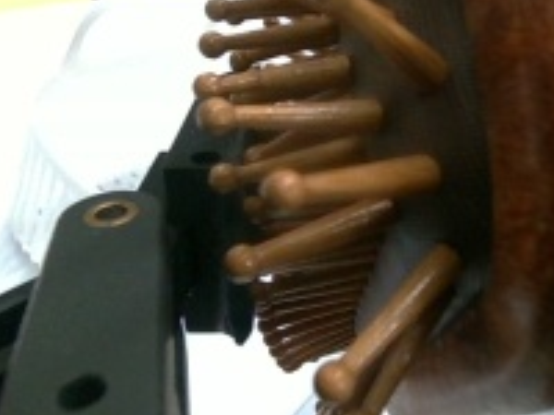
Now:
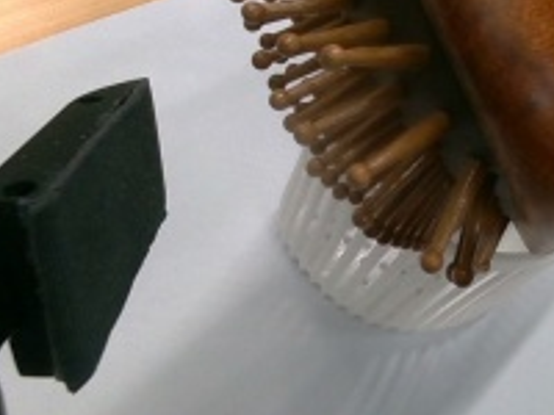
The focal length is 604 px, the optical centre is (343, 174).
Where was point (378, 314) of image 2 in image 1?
hidden
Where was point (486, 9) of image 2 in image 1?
moved
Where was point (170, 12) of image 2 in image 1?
out of view
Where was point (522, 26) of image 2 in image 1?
moved
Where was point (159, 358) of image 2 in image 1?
out of view
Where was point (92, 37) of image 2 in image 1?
out of view
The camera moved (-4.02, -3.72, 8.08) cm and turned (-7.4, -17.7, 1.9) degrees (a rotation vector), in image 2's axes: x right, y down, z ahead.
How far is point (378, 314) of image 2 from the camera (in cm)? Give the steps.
In image 1: hidden, so can't triangulate
Depth by eye ≈ 22.9 cm
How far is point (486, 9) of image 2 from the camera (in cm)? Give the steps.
In image 1: it moved, so can't triangulate
Depth by eye ≈ 6.6 cm
